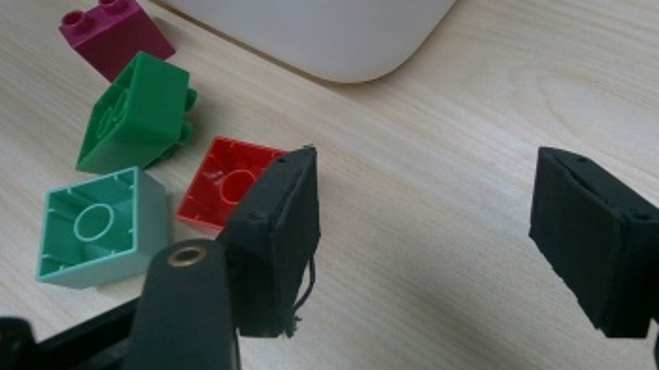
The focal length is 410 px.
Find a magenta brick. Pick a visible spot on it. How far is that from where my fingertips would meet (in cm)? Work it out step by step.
Where the fingertips would meet: pixel (422, 172), depth: about 11.2 cm
Magenta brick: pixel (112, 31), depth: about 17.2 cm
Ahead = object depth - fingertip depth = 17.2 - 11.2 = 6.0 cm
Right of the fingertips: about -12.6 cm
Down from the fingertips: about -5.6 cm
Straight-line distance = sqrt(ahead^2 + right^2 + down^2) = sqrt(6.0^2 + (-12.6)^2 + (-5.6)^2) = 15.0 cm
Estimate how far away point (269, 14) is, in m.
0.150
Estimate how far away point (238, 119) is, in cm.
17.8
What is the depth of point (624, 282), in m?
0.064
